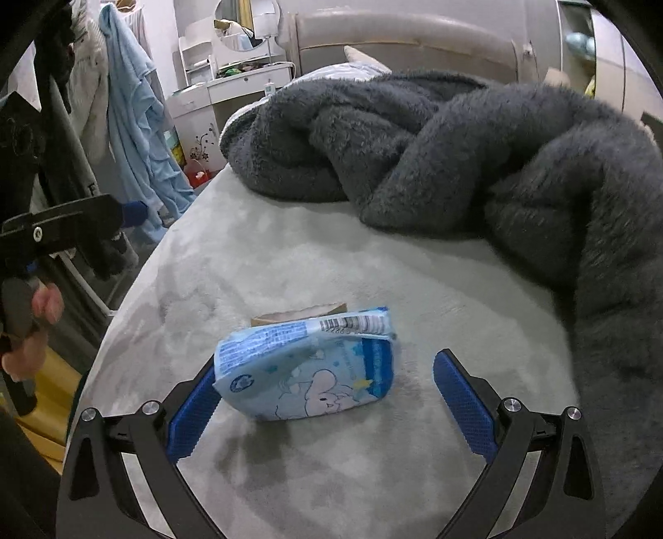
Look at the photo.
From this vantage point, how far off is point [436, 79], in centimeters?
23.6 cm

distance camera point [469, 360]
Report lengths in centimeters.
12.9 cm

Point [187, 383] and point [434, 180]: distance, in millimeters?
194 mm

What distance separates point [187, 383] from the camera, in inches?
3.2 in

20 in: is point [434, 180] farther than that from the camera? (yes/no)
no

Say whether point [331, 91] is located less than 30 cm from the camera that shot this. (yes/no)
yes

